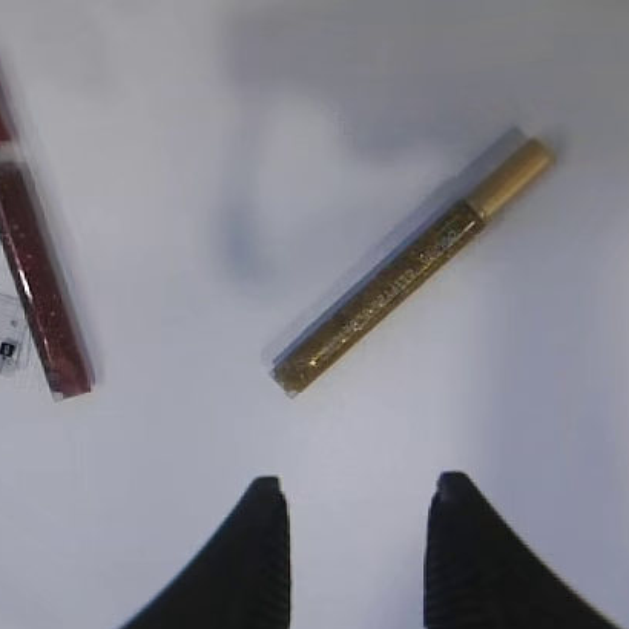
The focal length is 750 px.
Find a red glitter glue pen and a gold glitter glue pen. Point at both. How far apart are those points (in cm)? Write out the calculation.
Red glitter glue pen: pixel (19, 220), depth ≈ 28.3 cm
Gold glitter glue pen: pixel (411, 266), depth ≈ 27.6 cm
Difference across the image ≈ 14.7 cm
Depth difference = 28.3 - 27.6 = 0.7 cm
Straight-line distance = √(difference across the image² + depth difference²) = √(14.7² + 0.7²) = 14.7 cm
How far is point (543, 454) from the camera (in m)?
0.298
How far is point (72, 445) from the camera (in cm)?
30.9
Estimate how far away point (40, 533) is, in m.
0.318
